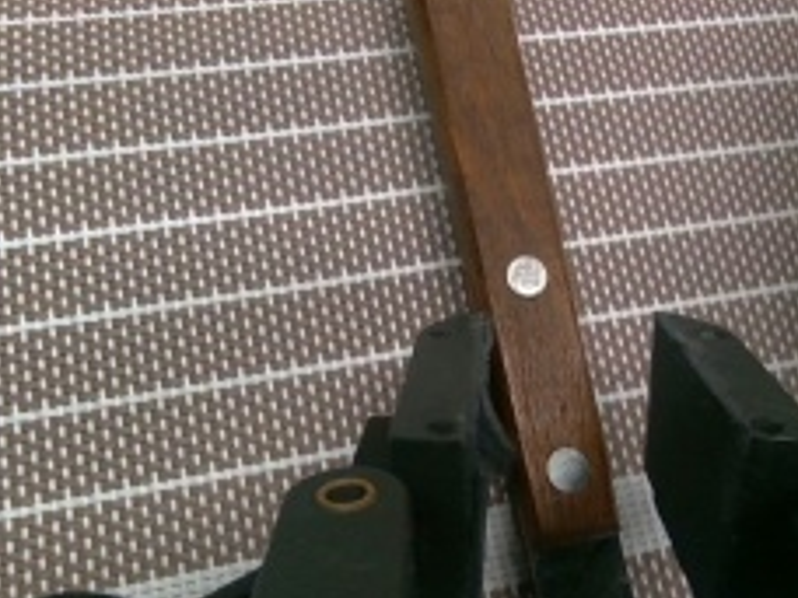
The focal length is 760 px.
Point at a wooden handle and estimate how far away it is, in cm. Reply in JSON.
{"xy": [502, 197], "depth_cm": 10.4}
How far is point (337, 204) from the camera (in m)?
0.120
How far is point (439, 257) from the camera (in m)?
0.120
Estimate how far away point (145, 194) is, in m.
0.116
